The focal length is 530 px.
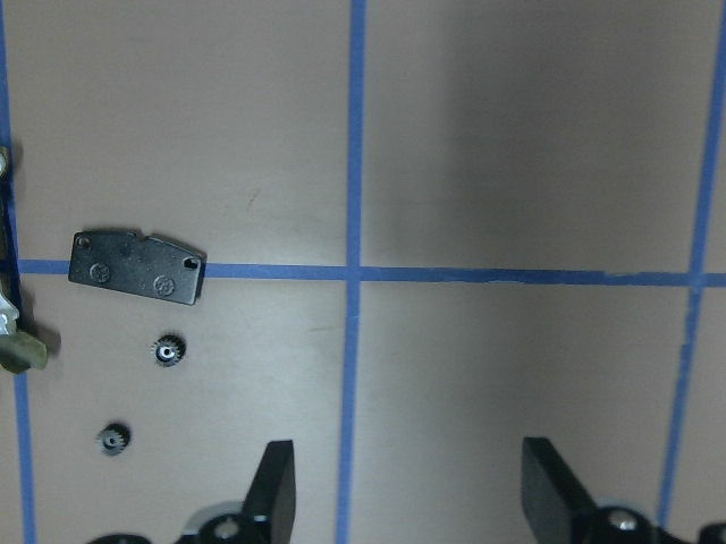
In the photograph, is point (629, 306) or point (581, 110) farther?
point (629, 306)

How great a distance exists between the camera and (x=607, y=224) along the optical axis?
1.156 ft

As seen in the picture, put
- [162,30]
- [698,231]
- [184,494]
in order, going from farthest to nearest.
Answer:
[184,494] → [698,231] → [162,30]

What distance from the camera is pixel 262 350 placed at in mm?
369

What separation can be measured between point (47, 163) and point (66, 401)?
0.166 meters

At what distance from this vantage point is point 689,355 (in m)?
0.369

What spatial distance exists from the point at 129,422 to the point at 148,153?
190mm

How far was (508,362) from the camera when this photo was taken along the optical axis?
14.60 inches

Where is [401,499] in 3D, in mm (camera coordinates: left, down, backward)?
(-21, 168, -391)

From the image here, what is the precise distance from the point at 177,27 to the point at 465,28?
179mm

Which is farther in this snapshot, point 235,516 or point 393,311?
point 393,311

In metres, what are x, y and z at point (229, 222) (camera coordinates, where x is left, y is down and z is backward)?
(0.095, -0.032, -0.354)

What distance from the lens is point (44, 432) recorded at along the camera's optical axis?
0.379 m

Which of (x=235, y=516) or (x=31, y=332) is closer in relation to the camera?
(x=235, y=516)

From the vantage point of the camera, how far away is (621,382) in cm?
37.3

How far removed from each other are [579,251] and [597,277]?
0.023 m

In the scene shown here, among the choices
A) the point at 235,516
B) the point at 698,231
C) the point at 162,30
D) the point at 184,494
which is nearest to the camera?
the point at 235,516

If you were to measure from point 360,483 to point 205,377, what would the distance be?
0.445 ft

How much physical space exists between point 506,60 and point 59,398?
380 mm

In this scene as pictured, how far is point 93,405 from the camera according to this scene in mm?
376

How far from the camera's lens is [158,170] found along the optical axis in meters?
0.348

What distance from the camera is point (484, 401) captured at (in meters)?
0.376

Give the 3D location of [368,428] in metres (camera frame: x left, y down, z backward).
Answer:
(0.003, 0.113, -0.381)
